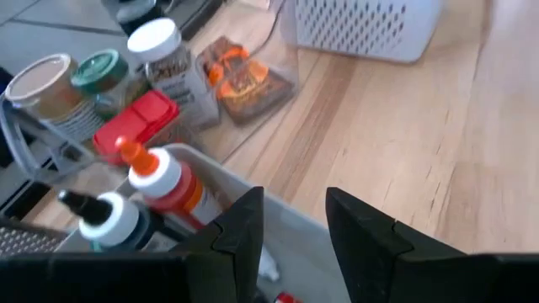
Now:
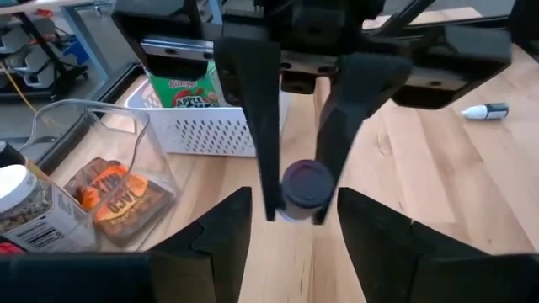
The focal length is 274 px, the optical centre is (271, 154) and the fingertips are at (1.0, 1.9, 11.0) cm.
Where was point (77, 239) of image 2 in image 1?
[205, 107]
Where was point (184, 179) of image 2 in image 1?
[306, 74]
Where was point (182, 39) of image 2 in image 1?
out of view
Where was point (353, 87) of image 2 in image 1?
out of view
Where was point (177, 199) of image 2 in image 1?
[296, 93]
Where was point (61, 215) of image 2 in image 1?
[195, 78]
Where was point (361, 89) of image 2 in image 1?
out of view
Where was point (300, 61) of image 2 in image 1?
out of view
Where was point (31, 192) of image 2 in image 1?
[176, 49]
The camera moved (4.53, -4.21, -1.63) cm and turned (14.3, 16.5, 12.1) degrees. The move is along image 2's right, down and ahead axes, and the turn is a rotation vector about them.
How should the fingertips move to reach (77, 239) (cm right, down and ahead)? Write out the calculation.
In image 1: (205, 107)
Lens distortion: small
With the camera's turn undone = (205, 107) rotated by (-14.3, -16.5, -12.1) degrees = (111, 200)
Parallax in y = 200 - 239 = -39 px
Pixels from centre = 200 - 154 = 46 px
Depth = (focal length × move down - pixels from centre × move ahead) / parallax = (274 × (-4.21) - 46 × (-1.63)) / (-39) = (-1153.54 - (-74.98)) / (-39) = -1078.56 / (-39) = 27.7 cm
Right of the camera ≈ -19.9 cm
Down from the camera ≈ 8.8 cm
From the fingertips = (right, down, depth) - fingertips = (-19.9, 8.8, 27.7) - (1.0, 1.9, 11.0) = (-20.9, 6.9, 16.7) cm
If I closed now, would that point be between the fingertips? no
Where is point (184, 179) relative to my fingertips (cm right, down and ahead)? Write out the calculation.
In image 1: (306, 74)
Lens distortion: small
With the camera's turn undone = (306, 74) rotated by (-14.3, -16.5, -12.1) degrees = (217, 147)
Parallax in x = 217 - 184 = 33 px
Pixels from centre = 217 - 271 = -54 px
Depth = (focal length × move right - pixels from centre × move ahead) / parallax = (274 × 4.53 - (-54) × (-1.63)) / 33 = (1241.22 - 88.02) / 33 = 1153.2 / 33 = 34.9 cm
Right of the camera = (x - centre x) × depth / focal length = (184 - 271) × 34.9 / 274 = -11.1 cm
Down from the camera = (y - centre y) × depth / focal length = (179 - 154) × 34.9 / 274 = 3.2 cm
From the fingertips = (right, down, depth) - fingertips = (-11.1, 3.2, 34.9) - (1.0, 1.9, 11.0) = (-12.1, 1.3, 23.9) cm
If I closed now, would that point be between the fingertips? no
